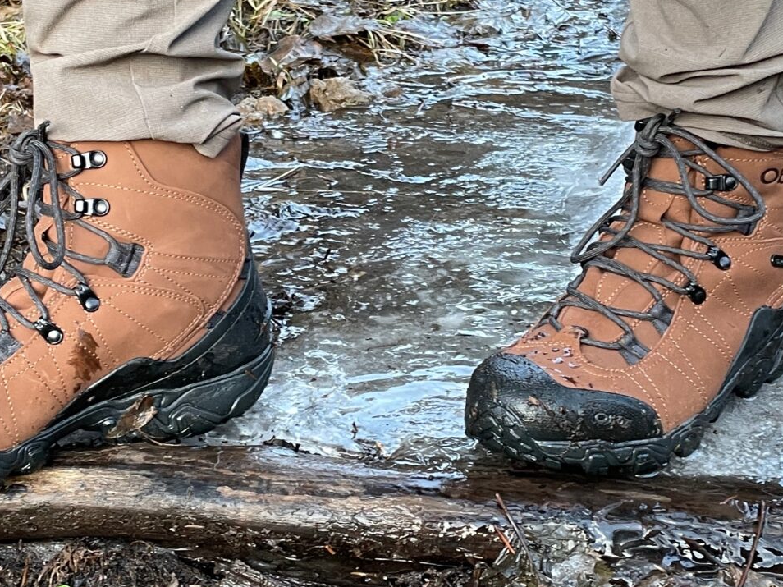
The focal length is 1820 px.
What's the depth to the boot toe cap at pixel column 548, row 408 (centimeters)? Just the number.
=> 102.6
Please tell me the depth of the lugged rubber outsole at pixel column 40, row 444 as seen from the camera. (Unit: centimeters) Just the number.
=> 102.5
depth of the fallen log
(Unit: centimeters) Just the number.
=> 98.9
